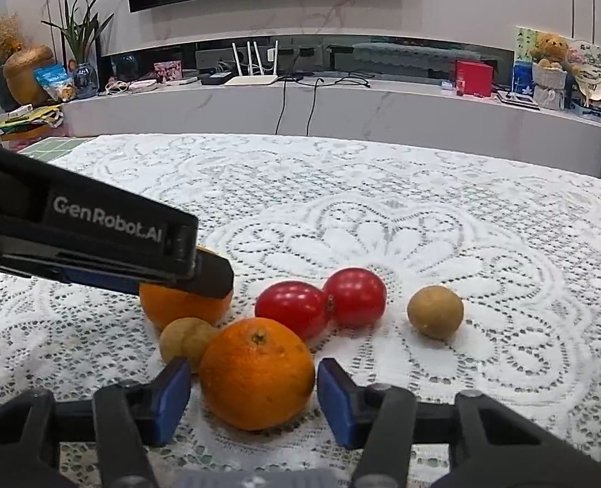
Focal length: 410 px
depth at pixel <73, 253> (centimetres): 9.4
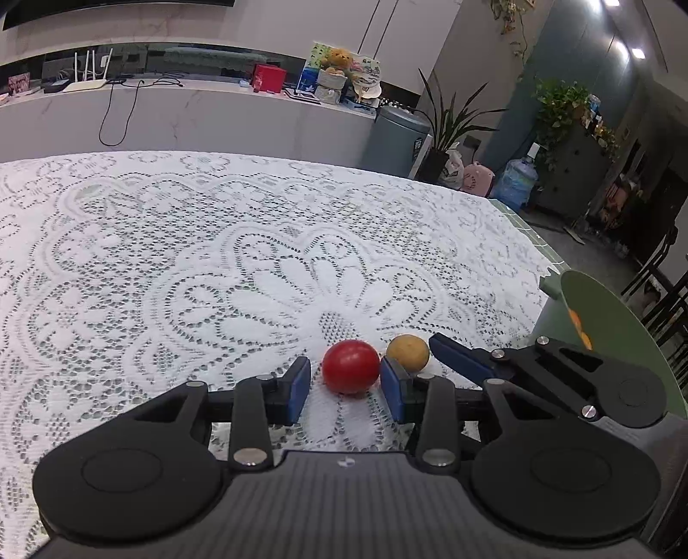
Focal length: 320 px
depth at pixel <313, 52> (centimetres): 128.7
